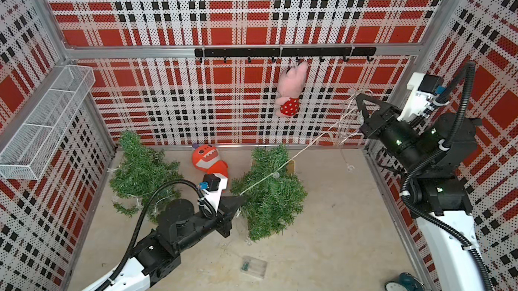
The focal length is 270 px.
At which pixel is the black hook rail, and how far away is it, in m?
(273, 54), 0.907 m
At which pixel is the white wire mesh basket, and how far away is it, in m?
(71, 90), 0.816 m
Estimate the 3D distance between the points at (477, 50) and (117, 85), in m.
1.136
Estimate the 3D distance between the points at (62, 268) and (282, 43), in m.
1.057
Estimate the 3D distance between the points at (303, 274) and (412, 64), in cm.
81.1
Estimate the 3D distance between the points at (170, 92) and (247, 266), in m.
0.707
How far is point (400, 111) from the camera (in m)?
0.540
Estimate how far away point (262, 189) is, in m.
0.778
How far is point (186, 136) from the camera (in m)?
1.260
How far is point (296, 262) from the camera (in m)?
0.905
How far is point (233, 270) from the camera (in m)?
0.879
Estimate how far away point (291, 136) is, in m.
1.273
